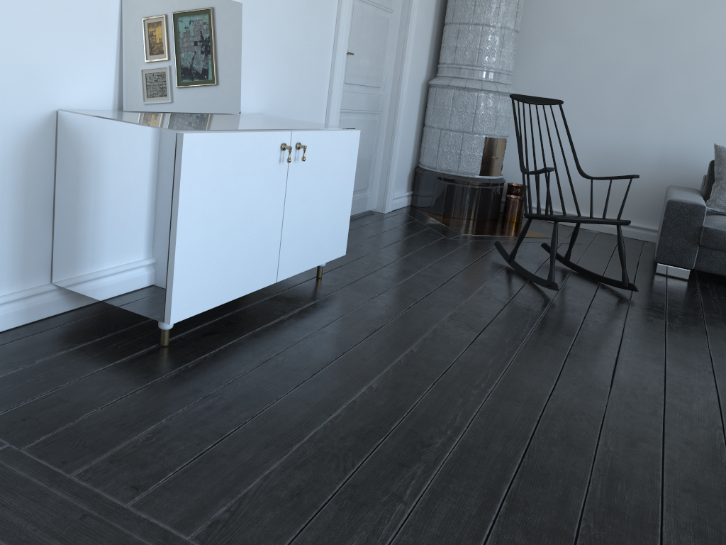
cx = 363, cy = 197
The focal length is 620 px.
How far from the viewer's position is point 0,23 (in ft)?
6.18

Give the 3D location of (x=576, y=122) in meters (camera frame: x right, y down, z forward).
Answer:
(1.76, -0.62, 5.14)

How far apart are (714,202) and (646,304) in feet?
4.44

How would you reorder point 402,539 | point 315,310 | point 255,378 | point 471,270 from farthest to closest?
point 471,270 → point 315,310 → point 255,378 → point 402,539

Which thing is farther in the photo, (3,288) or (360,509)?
(3,288)

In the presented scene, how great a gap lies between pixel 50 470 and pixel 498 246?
9.53ft

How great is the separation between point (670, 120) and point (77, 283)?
4.40 metres

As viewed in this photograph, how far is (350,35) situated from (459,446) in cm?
285

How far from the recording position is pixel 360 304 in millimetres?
2728

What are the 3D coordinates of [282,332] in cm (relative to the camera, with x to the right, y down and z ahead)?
(-30, 50, 233)

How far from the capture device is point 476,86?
480 cm

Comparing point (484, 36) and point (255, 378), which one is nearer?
point (255, 378)

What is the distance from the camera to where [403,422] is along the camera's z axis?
180 cm

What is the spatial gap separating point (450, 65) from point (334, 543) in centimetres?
411

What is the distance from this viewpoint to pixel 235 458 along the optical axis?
60.6 inches

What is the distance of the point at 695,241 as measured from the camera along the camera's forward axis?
3814 mm

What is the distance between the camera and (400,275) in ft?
10.6

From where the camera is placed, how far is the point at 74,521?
126cm

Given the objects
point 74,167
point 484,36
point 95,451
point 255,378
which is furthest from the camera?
point 484,36

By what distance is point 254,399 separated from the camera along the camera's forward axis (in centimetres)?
183

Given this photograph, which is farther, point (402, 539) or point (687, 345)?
point (687, 345)

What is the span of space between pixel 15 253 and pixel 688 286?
3532 millimetres

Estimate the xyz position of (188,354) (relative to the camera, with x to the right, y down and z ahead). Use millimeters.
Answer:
(-577, 516, 2062)
